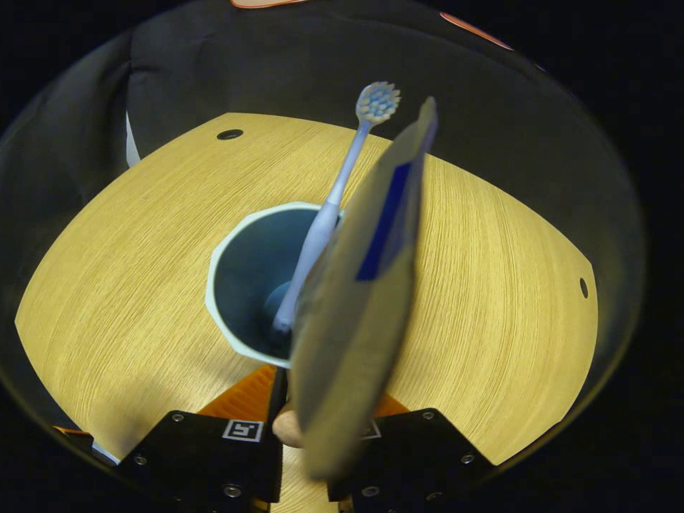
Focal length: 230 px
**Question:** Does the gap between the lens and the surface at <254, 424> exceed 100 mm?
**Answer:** No.

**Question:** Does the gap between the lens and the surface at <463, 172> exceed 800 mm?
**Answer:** No.

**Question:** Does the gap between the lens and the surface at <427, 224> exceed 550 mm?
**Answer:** No.

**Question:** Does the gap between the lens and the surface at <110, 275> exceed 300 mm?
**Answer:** No.

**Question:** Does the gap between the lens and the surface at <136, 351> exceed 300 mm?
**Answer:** No.

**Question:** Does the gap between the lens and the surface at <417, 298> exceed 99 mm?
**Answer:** Yes.

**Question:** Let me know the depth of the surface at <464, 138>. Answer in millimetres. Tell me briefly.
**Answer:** I'd estimate 304 mm.

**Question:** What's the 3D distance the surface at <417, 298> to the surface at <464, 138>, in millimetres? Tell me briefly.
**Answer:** 332 mm or so.

